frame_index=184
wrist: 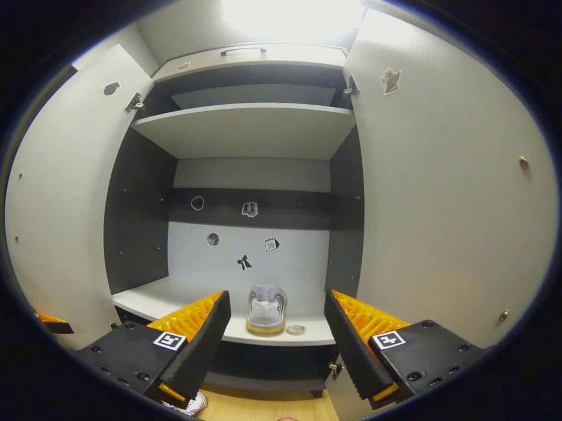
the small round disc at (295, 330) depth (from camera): 0.267 m
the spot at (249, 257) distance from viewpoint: 0.489 m
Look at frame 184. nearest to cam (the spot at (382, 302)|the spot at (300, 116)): the spot at (382, 302)
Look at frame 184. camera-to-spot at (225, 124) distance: 0.349 m
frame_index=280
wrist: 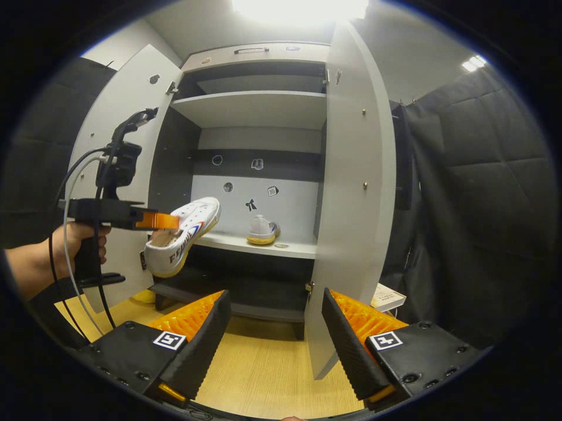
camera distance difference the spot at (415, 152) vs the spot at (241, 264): 0.224 m
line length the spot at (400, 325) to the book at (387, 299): 0.643 m
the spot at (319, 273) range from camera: 0.329 m
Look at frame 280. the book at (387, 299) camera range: 0.541 m
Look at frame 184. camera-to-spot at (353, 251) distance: 0.318 m
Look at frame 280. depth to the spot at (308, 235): 0.602 m
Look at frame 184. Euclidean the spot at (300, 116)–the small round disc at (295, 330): 0.450 m
